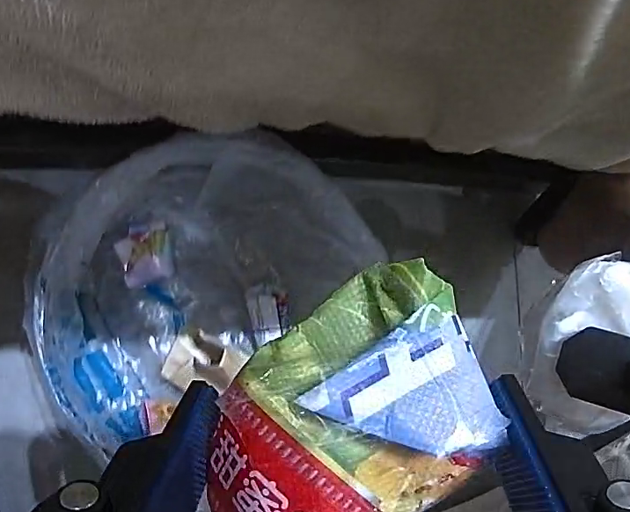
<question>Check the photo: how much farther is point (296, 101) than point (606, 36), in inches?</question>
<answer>Point (296, 101) is 1.6 inches farther back.</answer>
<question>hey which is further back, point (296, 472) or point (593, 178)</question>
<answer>I think point (593, 178).</answer>
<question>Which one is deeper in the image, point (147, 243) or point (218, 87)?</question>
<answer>Point (147, 243) is deeper.</answer>
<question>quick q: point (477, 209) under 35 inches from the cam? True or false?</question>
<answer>True</answer>
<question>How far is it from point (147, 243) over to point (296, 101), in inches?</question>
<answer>~12.2 inches</answer>
